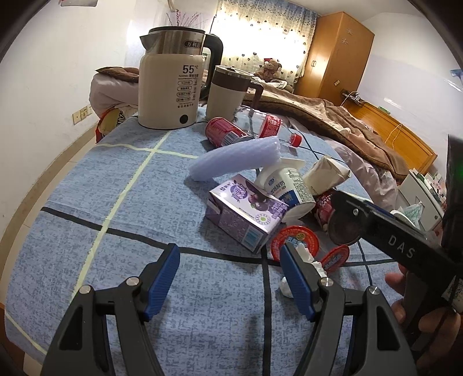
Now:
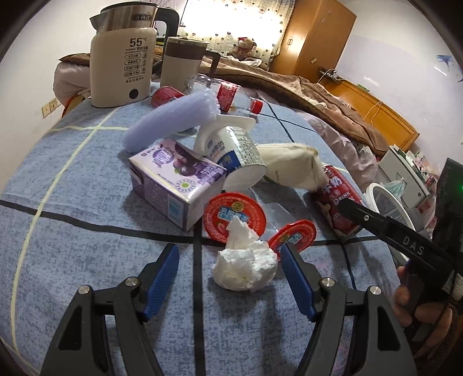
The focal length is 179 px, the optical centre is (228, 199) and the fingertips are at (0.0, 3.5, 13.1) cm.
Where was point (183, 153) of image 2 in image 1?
[254, 189]
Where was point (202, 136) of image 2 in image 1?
[263, 174]
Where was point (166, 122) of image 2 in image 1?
[238, 161]
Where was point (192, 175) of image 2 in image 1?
[265, 210]
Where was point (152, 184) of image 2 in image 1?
[233, 215]
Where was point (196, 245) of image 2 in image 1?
[264, 265]
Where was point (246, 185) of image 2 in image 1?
[297, 216]
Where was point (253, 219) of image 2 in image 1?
[310, 245]
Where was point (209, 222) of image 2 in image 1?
[276, 247]
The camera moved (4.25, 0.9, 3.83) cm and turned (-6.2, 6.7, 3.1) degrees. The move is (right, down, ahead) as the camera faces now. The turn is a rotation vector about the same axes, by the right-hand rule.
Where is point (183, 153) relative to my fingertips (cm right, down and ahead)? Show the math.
Match in image 1: (254, 189)
Lens distortion: small
With the camera's turn undone = (254, 189) rotated by (6.2, -6.7, -3.1) degrees = (232, 169)
Parallax in x = 232 − 183 = 49 px
Pixels from centre = 232 − 228 = 4 px
Depth = (focal length × move right − pixels from centre × move ahead) / parallax = (179 × 4.25 − 4 × 3.83) / 49 = (760.75 − 15.32) / 49 = 745.43 / 49 = 15.2 cm
Right of the camera ≈ -4.0 cm
Down from the camera ≈ -4.1 cm
Offset = (right, down, depth) − fingertips = (-4.0, -4.1, 15.2) − (0.0, 3.5, 13.1) = (-4.0, -7.6, 2.1) cm
Between the fingers? no
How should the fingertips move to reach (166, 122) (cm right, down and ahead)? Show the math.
Match in image 1: (238, 161)
Lens distortion: too large to triangulate
Depth by eye ≈ 14.3 cm
Right of the camera ≈ -5.6 cm
Down from the camera ≈ -6.9 cm
Offset = (right, down, depth) − fingertips = (-5.6, -6.9, 14.3) − (0.0, 3.5, 13.1) = (-5.6, -10.4, 1.2) cm
Between the fingers? no
